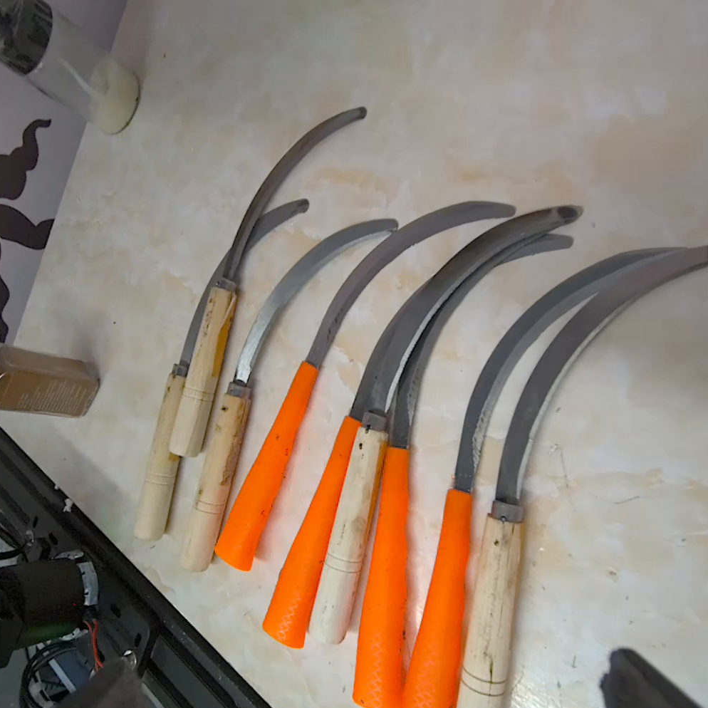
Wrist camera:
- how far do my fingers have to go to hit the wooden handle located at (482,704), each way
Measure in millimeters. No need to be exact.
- 57 mm right, 158 mm down and 104 mm forward
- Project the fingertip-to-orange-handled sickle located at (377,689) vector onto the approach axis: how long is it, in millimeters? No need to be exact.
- Around 125 mm
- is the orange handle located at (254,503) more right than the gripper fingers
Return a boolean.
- False
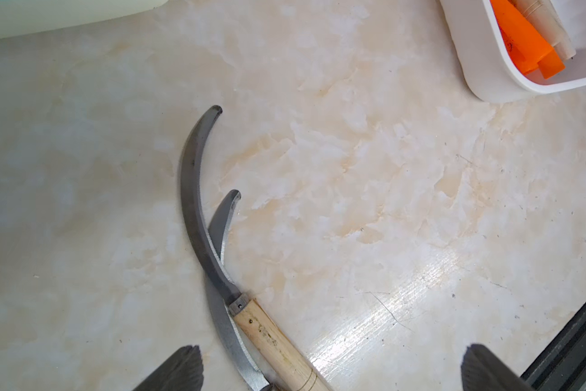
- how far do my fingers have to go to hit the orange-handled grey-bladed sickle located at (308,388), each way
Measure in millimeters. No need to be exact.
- 16 mm left, 158 mm down and 92 mm forward
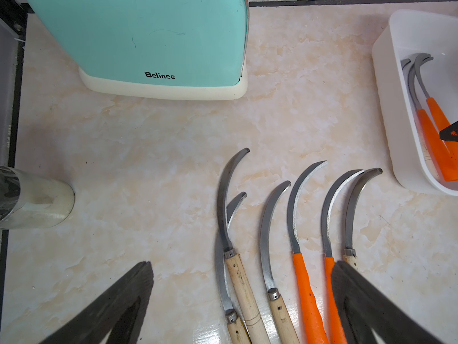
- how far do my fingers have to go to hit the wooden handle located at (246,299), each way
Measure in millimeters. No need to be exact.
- 9 mm right, 185 mm down and 95 mm forward
